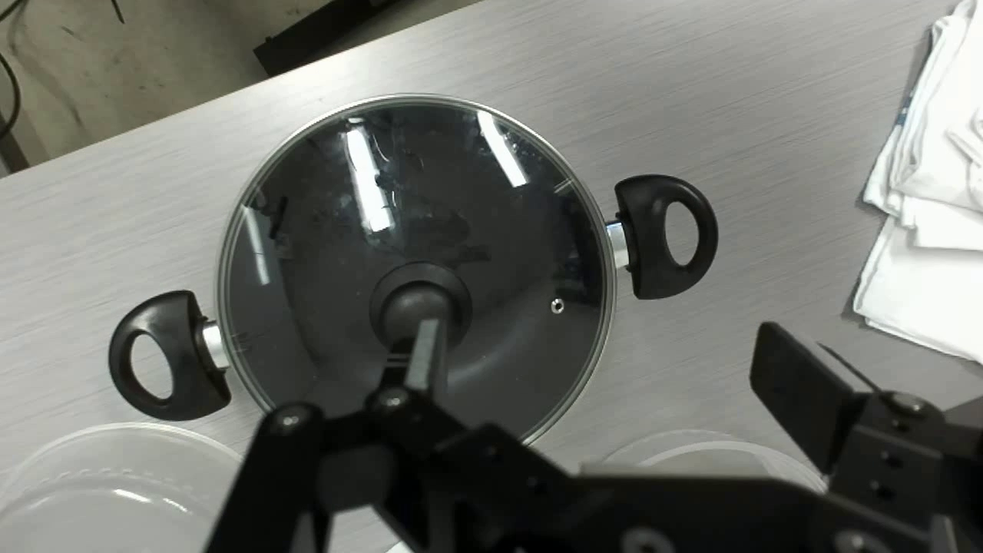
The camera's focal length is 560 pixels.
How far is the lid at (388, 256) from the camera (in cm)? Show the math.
Actual size ≈ 24.5 cm
Opposite edges: (227, 238), (611, 281)
Size in the image = √((611 - 227)² + (281 - 238)²) = 386 px
Depth = focal length × actual size / size in the image = 560 × 24.5 / 386 = 35.5 cm
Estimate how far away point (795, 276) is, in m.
0.49
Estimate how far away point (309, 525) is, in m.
0.08
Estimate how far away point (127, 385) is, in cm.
35.2
